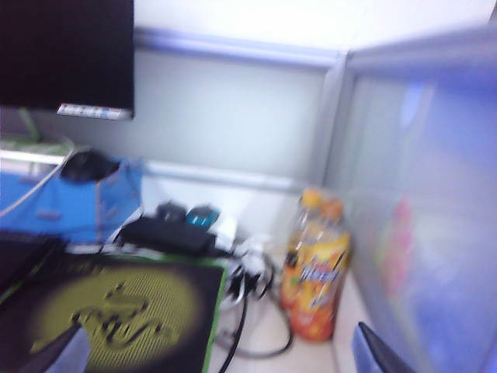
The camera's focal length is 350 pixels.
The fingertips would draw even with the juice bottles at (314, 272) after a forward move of 12 inches.
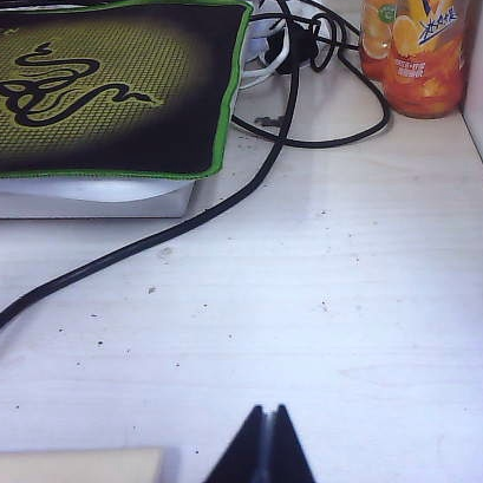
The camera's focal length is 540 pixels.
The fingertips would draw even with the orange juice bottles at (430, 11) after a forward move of 13 inches.
